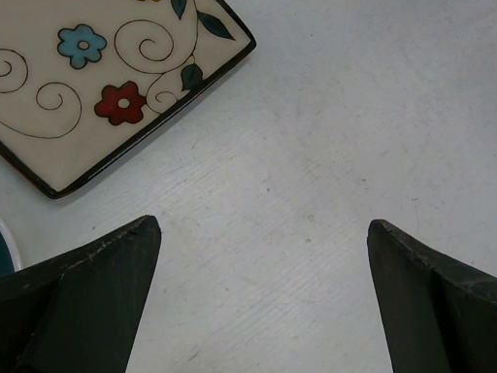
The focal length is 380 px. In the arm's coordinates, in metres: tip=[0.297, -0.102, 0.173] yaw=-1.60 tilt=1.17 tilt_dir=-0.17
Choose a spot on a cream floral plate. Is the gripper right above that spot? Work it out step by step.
Cream floral plate: at (98, 40)
Going straight down, the gripper lands at: (204, 257)
Error right in the image ~ -0.096 m
Error up in the image ~ 0.166 m
Image right, in the arm's axes = (cos(yaw), sin(yaw)) = (cos(-1.60), sin(-1.60)) = (-0.029, -1.000)
Image up, in the arm's axes = (-sin(yaw), cos(yaw)) = (1.000, -0.029)
Move = error right * image right + error up * image up = -0.096 * (-0.029, -1.000) + 0.166 * (1.000, -0.029) = (0.169, 0.091) m
Goal = tip + move = (0.297, -0.102) + (0.169, 0.091) = (0.466, -0.011) m
Distance to move = sqrt(0.169**2 + 0.091**2) = 0.192 m
Lined up (within 0.02 m)? 0.192 >= 0.02, so no
